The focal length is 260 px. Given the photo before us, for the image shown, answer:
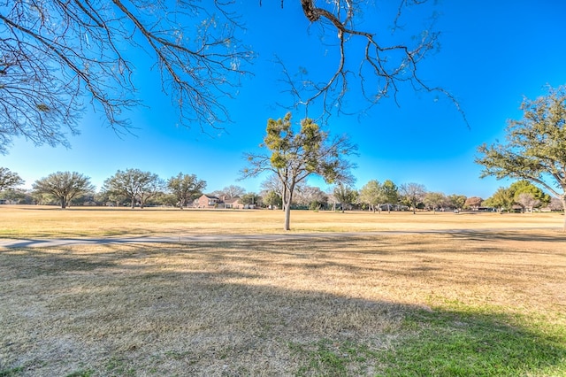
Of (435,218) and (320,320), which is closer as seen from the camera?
(320,320)

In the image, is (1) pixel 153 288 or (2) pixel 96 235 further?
(2) pixel 96 235

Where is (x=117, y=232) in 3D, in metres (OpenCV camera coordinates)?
(-8.90, 2.35, 14.20)

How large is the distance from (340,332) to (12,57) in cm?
547

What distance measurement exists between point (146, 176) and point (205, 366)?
80718 mm

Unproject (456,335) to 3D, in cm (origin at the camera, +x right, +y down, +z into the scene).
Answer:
(195, 165, 297)

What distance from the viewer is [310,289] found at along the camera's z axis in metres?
4.71

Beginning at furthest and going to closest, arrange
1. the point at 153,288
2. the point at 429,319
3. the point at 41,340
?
the point at 153,288 → the point at 429,319 → the point at 41,340

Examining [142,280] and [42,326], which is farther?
[142,280]

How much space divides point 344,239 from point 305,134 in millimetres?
6345

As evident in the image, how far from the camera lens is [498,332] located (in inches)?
122

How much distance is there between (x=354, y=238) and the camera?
518 inches

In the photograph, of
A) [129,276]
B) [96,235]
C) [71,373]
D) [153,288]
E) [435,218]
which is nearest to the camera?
[71,373]

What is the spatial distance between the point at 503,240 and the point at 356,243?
8938 mm

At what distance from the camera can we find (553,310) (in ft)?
12.8

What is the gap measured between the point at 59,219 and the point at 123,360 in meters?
31.0

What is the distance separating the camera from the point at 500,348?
271cm

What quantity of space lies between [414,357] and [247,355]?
1574 millimetres

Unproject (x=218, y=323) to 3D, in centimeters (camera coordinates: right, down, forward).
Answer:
(-78, 164, 323)

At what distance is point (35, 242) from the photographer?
998cm

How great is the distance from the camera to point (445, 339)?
2873 millimetres

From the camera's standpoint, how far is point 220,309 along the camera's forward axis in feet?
12.1

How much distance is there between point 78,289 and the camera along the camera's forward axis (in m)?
4.50
